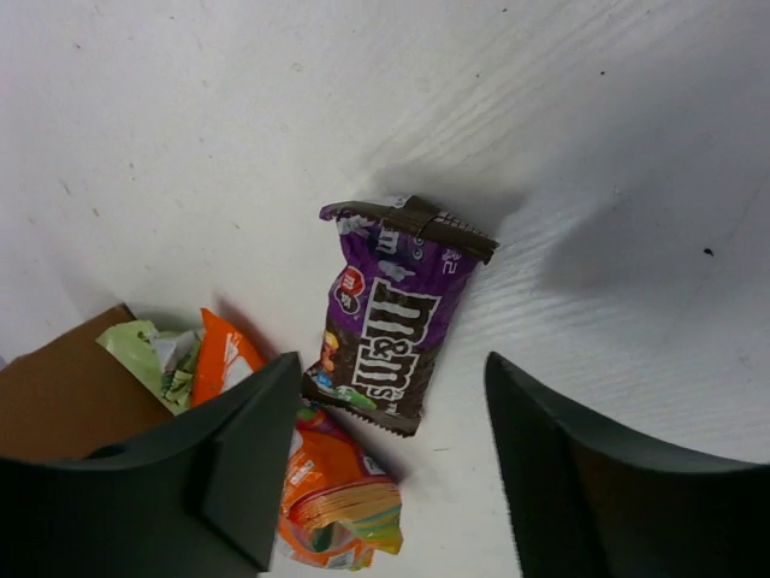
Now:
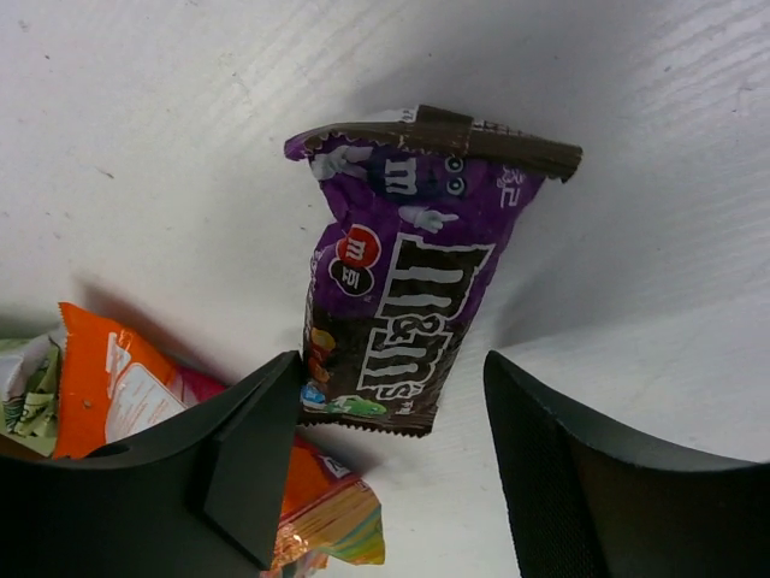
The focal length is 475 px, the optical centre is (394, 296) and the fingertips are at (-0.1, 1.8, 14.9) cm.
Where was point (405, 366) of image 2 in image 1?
[387, 374]
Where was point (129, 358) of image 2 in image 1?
[236, 352]
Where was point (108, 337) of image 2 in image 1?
[227, 336]
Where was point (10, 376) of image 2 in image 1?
[167, 355]
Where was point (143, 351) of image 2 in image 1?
[246, 347]
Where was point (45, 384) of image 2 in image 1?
[188, 366]
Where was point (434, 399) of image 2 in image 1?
[417, 407]
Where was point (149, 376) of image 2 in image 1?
[246, 366]
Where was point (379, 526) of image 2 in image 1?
[397, 521]
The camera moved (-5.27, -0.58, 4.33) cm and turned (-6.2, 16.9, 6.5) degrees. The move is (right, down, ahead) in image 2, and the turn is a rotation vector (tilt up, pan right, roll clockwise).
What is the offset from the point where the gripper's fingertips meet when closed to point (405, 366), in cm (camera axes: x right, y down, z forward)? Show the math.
In image 1: (387, 374)
Lens distortion: small
Corrected for the turn = (387, 374) rotated by (6.2, -16.9, -6.5) degrees = (250, 333)
Shift in x = 250 - 405 = -155 px
Pixels from centre = 250 - 394 = -144 px
Depth = (focal length * move right - pixels from centre * move ahead) / shift = (475 * (-5.27) - (-144) * 4.33) / (-155) = (-2503.25 - (-623.52)) / (-155) = -1879.73 / (-155) = 12.1 cm
Right of the camera = (x - centre x) * depth / focal length = (405 - 394) * 12.1 / 475 = 0.3 cm
Down from the camera = (y - centre y) * depth / focal length = (366 - 296) * 12.1 / 475 = 1.8 cm
From the fingertips = (right, down, depth) - fingertips = (0.3, 1.8, 12.1) - (-0.1, 1.8, 14.9) = (0.4, 0.0, -2.8) cm
Between the fingers? no
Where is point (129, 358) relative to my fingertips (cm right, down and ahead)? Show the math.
In image 1: (236, 352)
Lens distortion: small
Corrected for the turn = (236, 352) rotated by (6.2, -16.9, -6.5) degrees = (67, 334)
Shift in x = 67 - 129 = -62 px
Pixels from centre = 67 - 394 = -327 px
Depth = (focal length * move right - pixels from centre * move ahead) / shift = (475 * (-5.27) - (-327) * 4.33) / (-62) = (-2503.25 - (-1415.91)) / (-62) = -1087.34 / (-62) = 17.5 cm
Right of the camera = (x - centre x) * depth / focal length = (129 - 394) * 17.5 / 475 = -9.8 cm
Down from the camera = (y - centre y) * depth / focal length = (358 - 296) * 17.5 / 475 = 2.3 cm
From the fingertips = (right, down, depth) - fingertips = (-9.8, 2.3, 17.5) - (-0.1, 1.8, 14.9) = (-9.7, 0.5, 2.6) cm
Between the fingers? no
